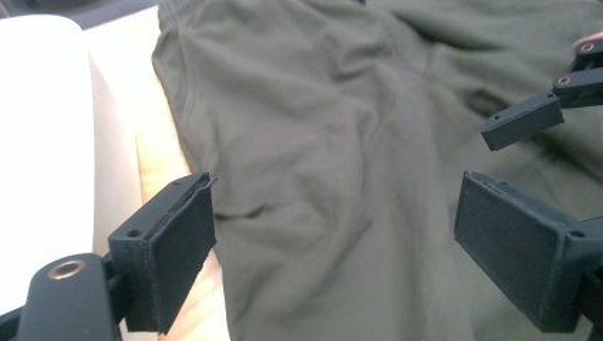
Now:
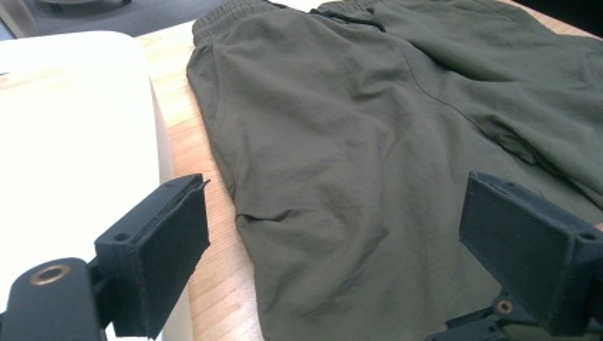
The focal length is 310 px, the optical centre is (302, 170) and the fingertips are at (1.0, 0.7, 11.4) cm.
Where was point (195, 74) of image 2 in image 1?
[161, 63]
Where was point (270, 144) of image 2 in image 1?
[244, 133]
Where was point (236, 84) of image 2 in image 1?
[205, 71]
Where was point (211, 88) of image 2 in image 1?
[178, 77]
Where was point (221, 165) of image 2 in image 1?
[189, 160]
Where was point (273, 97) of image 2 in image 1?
[246, 82]
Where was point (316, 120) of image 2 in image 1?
[292, 104]
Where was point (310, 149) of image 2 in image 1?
[286, 136]
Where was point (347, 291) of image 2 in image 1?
[328, 291]
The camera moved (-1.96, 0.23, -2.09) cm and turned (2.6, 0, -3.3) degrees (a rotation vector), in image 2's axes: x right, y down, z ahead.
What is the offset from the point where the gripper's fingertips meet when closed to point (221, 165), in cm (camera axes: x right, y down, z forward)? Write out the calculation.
Same point in image 1: (189, 160)
Lens distortion: small
With the camera's turn undone = (189, 160) rotated by (-2.6, 0, 3.3) degrees = (189, 168)
Parallax in x = 189 - 221 = -32 px
Pixels from centre = 189 - 302 = -113 px
Depth = (focal length * move right - pixels from centre * move ahead) / parallax = (310 * (-1.96) - (-113) * (-2.09)) / (-32) = (-607.6 - 236.17) / (-32) = -843.77 / (-32) = 26.4 cm
Right of the camera = (x - centre x) * depth / focal length = (221 - 302) * 26.4 / 310 = -6.9 cm
Down from the camera = (y - centre y) * depth / focal length = (165 - 170) * 26.4 / 310 = -0.4 cm
From the fingertips = (right, down, depth) - fingertips = (-6.9, -0.4, 26.4) - (1.0, 0.7, 11.4) = (-7.9, -1.1, 15.0) cm
Between the fingers? no
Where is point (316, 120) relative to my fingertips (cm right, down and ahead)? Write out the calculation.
Same point in image 1: (292, 104)
Lens distortion: small
With the camera's turn undone = (292, 104) rotated by (-2.6, 0, 3.3) degrees = (295, 118)
Parallax in x = 295 - 316 = -21 px
Pixels from centre = 295 - 302 = -7 px
Depth = (focal length * move right - pixels from centre * move ahead) / parallax = (310 * (-1.96) - (-7) * (-2.09)) / (-21) = (-607.6 - 14.63) / (-21) = -622.23 / (-21) = 29.6 cm
Right of the camera = (x - centre x) * depth / focal length = (316 - 302) * 29.6 / 310 = 1.3 cm
Down from the camera = (y - centre y) * depth / focal length = (120 - 170) * 29.6 / 310 = -4.8 cm
From the fingertips = (right, down, depth) - fingertips = (1.3, -4.8, 29.6) - (1.0, 0.7, 11.4) = (0.3, -5.5, 18.2) cm
Between the fingers? no
